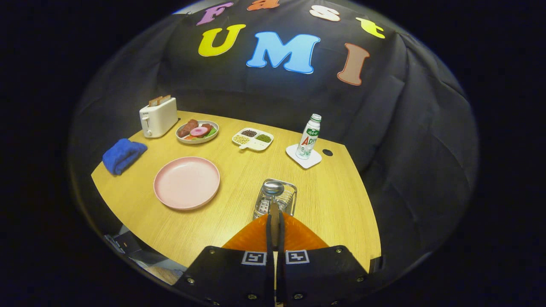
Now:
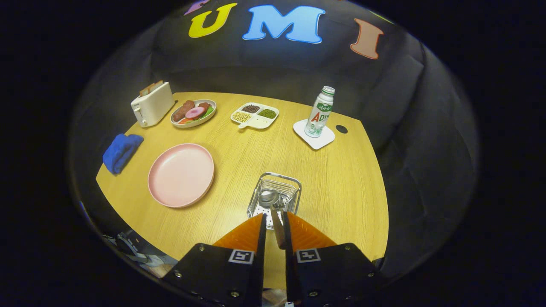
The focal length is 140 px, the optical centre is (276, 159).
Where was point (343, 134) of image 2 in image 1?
[328, 156]
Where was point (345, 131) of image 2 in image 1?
[331, 154]
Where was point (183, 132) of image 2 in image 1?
[188, 147]
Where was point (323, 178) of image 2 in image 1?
[313, 191]
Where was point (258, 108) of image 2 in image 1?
[255, 133]
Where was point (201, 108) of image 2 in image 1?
[205, 128]
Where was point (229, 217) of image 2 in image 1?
[232, 220]
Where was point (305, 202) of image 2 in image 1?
[299, 209]
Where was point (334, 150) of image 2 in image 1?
[321, 169]
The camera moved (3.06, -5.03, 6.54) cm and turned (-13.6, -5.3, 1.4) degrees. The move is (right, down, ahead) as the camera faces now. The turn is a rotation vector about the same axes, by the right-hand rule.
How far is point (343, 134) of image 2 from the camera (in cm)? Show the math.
In image 1: (328, 156)
Lens distortion: too large to triangulate
Estimated depth: about 54.3 cm
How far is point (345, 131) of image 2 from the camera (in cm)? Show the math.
In image 1: (331, 154)
Lens distortion: too large to triangulate
Estimated depth: about 56.1 cm
